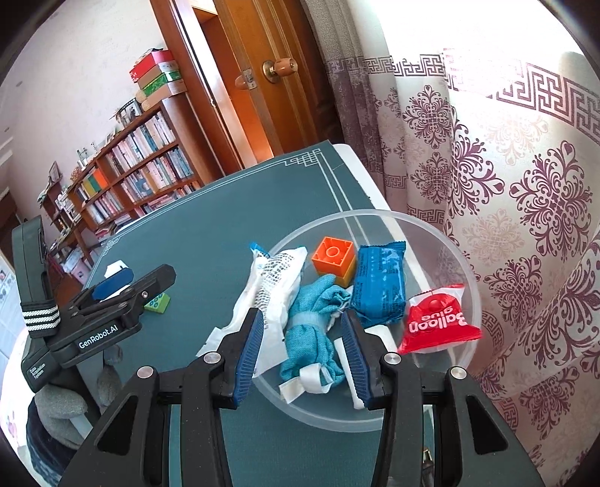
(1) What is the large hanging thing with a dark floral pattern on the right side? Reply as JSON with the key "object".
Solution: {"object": "curtain"}
(2) Tell me which of the blue packet at [379, 288] and the point at [438, 326] sits nearer to the lens. Reply in plain English.
Solution: Of the blue packet at [379, 288] and the point at [438, 326], the lower depth value goes to the point at [438, 326].
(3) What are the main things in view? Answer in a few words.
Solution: Grippers, tub of small items, table, curtain, bookshelves, door
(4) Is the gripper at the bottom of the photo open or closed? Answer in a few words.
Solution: It is open
